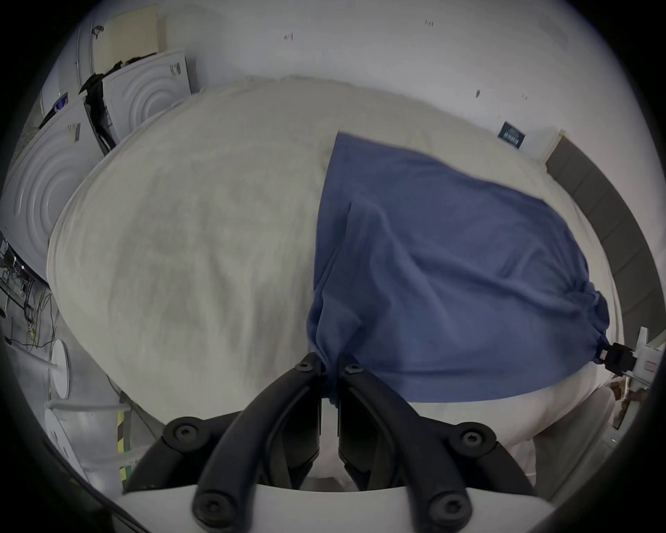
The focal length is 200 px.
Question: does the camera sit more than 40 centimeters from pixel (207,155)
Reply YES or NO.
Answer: NO.

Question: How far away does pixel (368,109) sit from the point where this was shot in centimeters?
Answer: I'd say 38.3 centimeters.

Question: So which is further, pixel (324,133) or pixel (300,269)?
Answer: Pixel (324,133) lies farther out.

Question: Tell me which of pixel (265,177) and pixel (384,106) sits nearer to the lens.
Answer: The nearer one is pixel (265,177).

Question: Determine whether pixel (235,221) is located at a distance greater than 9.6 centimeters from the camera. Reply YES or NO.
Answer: YES.

